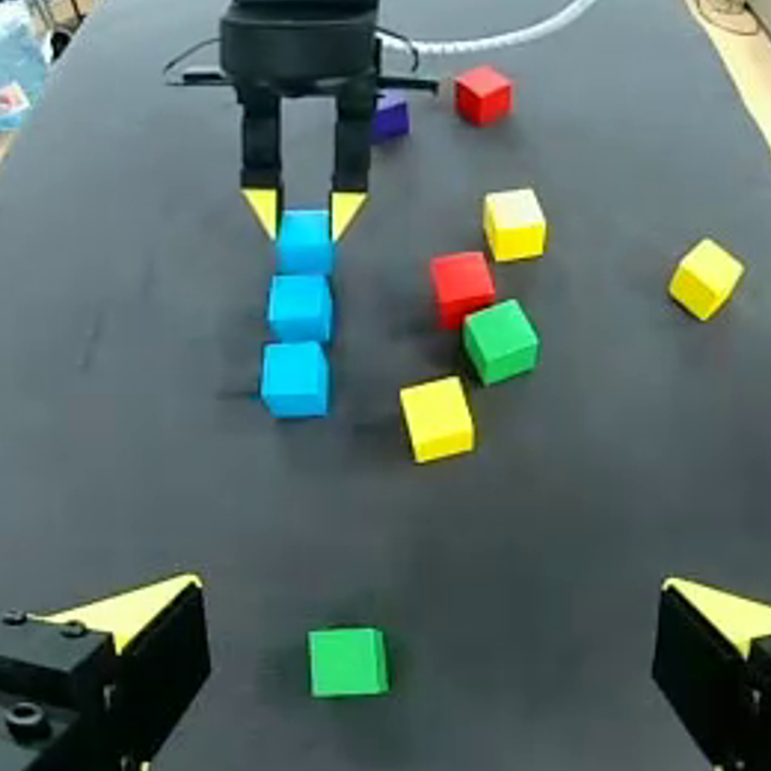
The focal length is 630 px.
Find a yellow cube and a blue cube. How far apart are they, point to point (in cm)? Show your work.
Yellow cube: at (437, 413), depth ≈ 31.1 cm
Blue cube: at (292, 363), depth ≈ 32.9 cm
Difference across the image ≈ 8.1 cm
Depth difference = 32.9 - 31.1 = 1.8 cm
Distance = √(difference across the image² + depth difference²) = √(8.1² + 1.8²) = 8.3 cm
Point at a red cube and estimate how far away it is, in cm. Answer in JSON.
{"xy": [464, 280], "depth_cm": 34.6}
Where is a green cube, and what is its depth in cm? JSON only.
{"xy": [502, 345], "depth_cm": 32.6}
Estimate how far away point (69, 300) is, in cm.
39.3
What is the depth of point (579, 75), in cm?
47.6
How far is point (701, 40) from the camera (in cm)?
50.4
